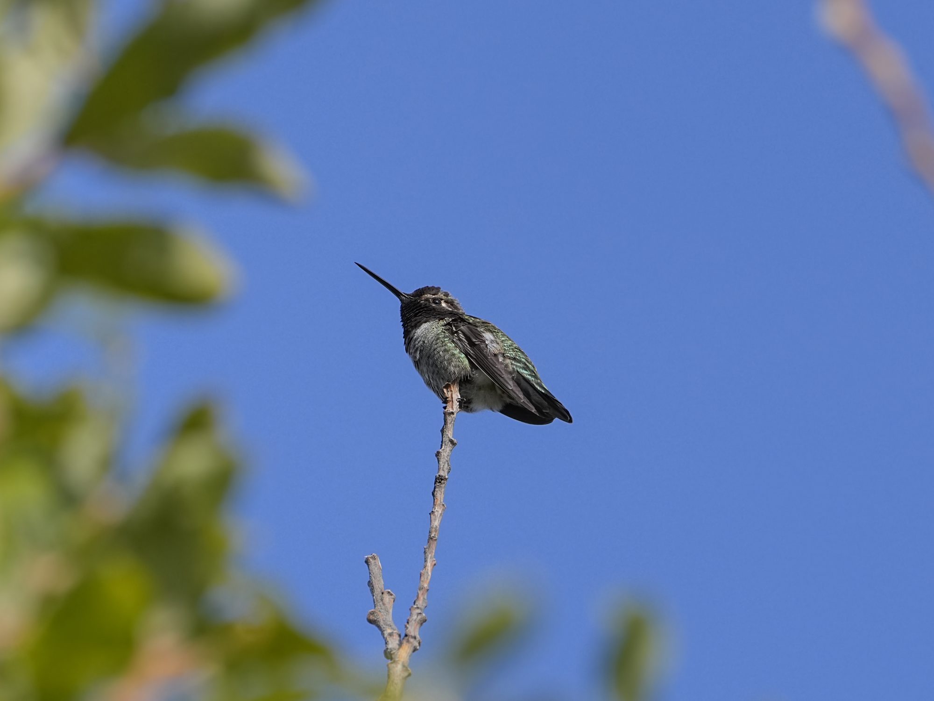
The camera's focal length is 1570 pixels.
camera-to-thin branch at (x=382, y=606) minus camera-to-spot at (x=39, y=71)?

around 21.3 centimeters

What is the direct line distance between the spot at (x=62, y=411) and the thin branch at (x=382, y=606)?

around 23.6 centimeters

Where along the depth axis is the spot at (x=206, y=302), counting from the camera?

around 39.8 centimeters

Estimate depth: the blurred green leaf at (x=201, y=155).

around 40.0 centimeters

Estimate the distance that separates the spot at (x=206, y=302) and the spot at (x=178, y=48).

around 6.4 centimeters

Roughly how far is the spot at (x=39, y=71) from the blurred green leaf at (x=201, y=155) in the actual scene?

around 4.6 centimeters

